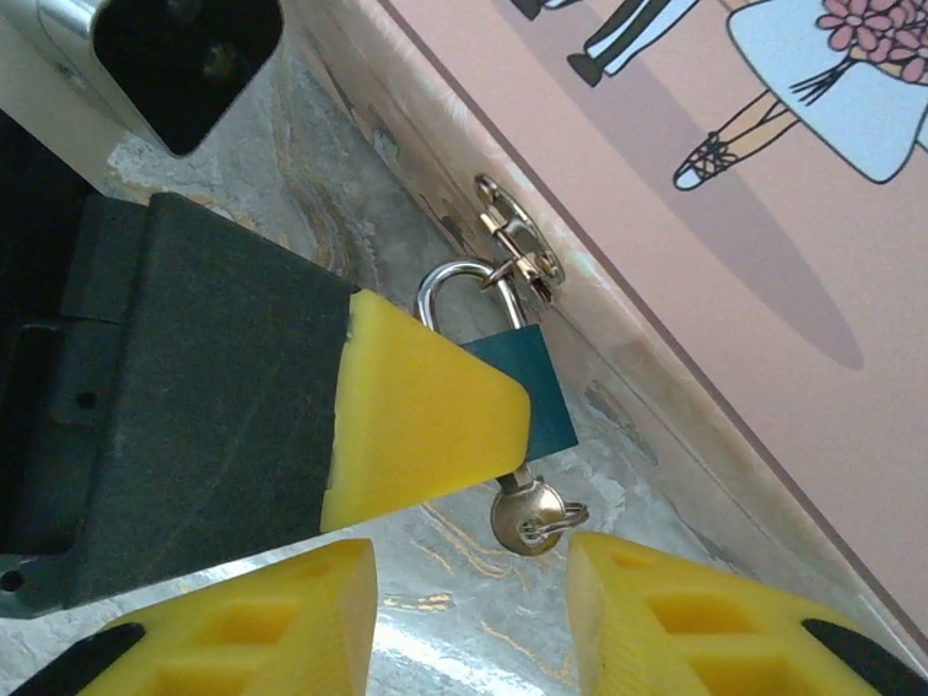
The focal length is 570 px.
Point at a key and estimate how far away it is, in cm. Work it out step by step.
Location: (525, 514)
Edge pixels: (510, 550), (550, 487)
Apparent size = sqrt((550 - 510)^2 + (550 - 487)^2) = 75 px
True size ≈ 1.4 cm
Depth = focal length * true size / apparent size = 570 * 1.4 / 75 = 10.6 cm
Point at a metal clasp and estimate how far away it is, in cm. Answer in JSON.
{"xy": [515, 234], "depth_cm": 11.3}
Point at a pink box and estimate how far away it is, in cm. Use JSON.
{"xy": [754, 290], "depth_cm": 10.2}
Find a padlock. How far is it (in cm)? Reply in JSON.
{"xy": [540, 389], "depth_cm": 10.7}
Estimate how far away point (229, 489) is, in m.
0.077
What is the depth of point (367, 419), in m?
0.082
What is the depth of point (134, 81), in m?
0.103
